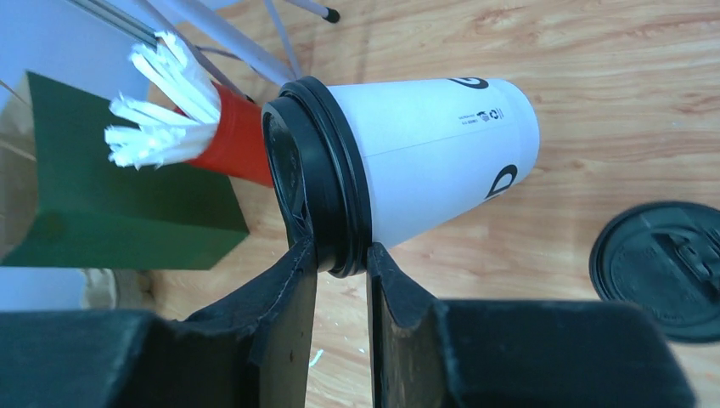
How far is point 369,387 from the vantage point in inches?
16.86

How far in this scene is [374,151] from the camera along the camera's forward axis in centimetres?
13.7

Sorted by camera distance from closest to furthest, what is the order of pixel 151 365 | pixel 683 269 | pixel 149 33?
pixel 151 365 < pixel 683 269 < pixel 149 33

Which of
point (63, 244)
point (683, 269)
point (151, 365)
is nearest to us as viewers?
point (151, 365)

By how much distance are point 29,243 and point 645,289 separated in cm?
53.9

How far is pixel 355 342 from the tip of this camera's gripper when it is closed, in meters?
0.337

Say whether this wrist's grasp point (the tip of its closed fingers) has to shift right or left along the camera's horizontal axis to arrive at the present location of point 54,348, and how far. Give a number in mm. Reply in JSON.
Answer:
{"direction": "left", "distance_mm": 21}

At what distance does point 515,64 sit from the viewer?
413 millimetres

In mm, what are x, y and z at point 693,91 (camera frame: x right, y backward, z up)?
(305, -328, 100)

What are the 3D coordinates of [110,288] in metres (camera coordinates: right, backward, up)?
(-0.410, -0.603, -0.144)

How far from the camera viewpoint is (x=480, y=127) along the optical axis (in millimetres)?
162

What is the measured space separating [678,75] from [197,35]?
0.796 meters

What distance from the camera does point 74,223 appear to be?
379 mm

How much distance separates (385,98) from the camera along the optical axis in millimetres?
150

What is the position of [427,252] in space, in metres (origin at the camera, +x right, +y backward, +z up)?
(0.083, -0.424, -0.058)

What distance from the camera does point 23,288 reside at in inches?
27.64

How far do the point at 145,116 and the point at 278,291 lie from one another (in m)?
0.448

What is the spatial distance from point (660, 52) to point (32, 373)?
0.475 metres

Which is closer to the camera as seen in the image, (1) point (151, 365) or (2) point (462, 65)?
(1) point (151, 365)

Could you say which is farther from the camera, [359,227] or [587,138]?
[587,138]

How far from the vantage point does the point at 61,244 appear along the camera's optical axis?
39.5 centimetres

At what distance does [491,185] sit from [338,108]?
0.289 feet

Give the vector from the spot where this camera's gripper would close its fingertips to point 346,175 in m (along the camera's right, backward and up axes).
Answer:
(0.003, 0.019, 0.027)

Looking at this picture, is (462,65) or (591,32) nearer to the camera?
(591,32)

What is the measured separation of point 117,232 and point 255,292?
421 mm

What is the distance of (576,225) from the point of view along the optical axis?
35.4cm

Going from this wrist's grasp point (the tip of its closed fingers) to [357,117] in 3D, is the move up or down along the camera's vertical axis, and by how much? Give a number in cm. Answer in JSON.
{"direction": "up", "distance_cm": 5.0}
